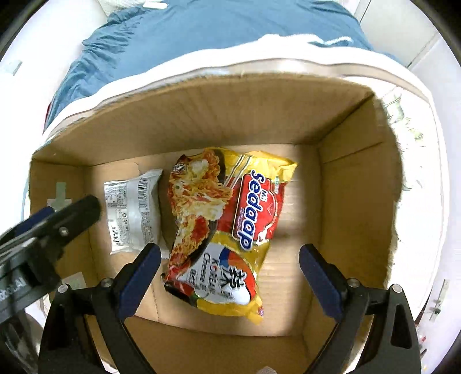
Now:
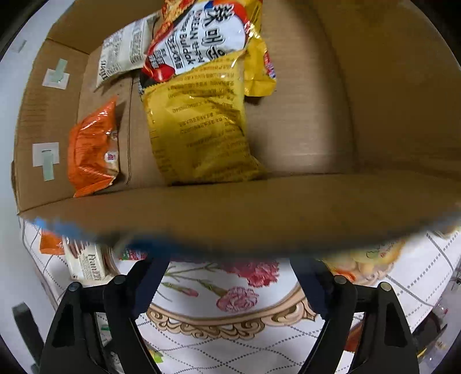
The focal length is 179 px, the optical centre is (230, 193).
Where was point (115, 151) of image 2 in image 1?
hidden
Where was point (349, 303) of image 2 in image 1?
on the gripper
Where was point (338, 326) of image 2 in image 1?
on the gripper
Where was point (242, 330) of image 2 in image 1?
out of view
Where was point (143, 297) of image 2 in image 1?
on the gripper
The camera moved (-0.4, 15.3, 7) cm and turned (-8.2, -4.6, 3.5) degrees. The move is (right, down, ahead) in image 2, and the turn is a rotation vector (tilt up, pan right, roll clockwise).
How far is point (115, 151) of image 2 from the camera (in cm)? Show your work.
Same point in image 1: hidden, so can't triangulate
Depth ~ 15.7 cm
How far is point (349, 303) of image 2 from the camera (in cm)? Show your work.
Same point in image 1: it moves with the camera, so can't triangulate
Depth ~ 4.9 cm
